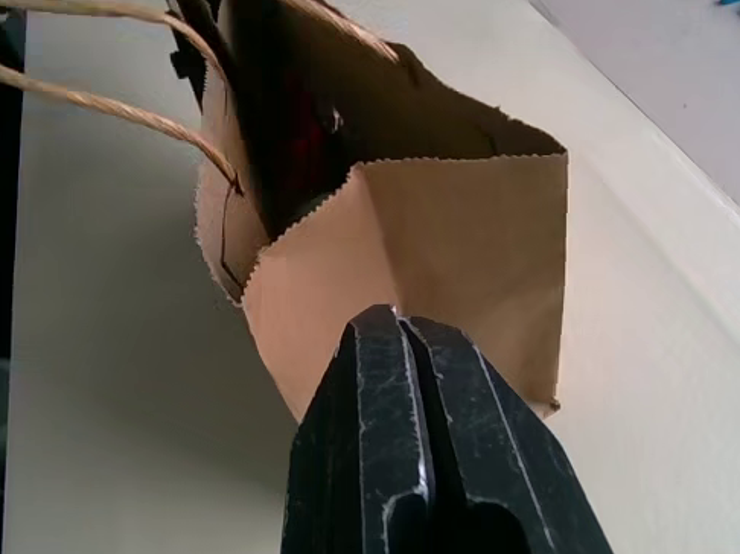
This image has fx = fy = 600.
| distance from camera to the spot at <720, 317> (cm) | 27.3 |
| which farther the spot at <730, 300> or the spot at <698, 539> | spot at <730, 300> |
| straight-line distance the spot at <720, 317> to the spot at <730, 300> (cm) | 1.2 |
